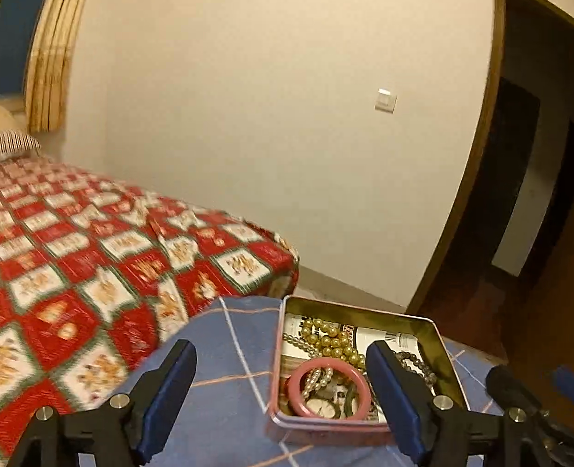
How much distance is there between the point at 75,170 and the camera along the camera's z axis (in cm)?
88.0

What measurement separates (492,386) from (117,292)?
0.380m

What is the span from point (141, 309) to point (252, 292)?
170 millimetres

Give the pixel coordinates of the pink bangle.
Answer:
[325,389]

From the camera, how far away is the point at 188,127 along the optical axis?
1553 millimetres

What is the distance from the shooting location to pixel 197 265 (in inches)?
16.15

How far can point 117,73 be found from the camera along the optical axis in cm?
162.9

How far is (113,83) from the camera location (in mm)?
1670

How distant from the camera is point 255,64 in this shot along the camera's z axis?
4.273ft

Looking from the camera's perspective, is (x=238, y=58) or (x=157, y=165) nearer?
(x=238, y=58)

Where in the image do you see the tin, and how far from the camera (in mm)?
(323,426), 179 mm

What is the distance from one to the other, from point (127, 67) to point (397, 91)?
181.3 cm

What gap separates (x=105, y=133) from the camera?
72.06 inches

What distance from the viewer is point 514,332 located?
4.258ft

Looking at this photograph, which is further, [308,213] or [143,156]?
[143,156]

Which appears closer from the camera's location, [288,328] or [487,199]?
[288,328]

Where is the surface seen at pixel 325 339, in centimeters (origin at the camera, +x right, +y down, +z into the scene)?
(4.1, 11.2, 28.3)

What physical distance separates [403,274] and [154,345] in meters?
1.315

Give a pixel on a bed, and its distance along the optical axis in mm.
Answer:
(47, 274), 289 mm

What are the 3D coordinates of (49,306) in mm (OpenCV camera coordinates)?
(-283, 76, 242)
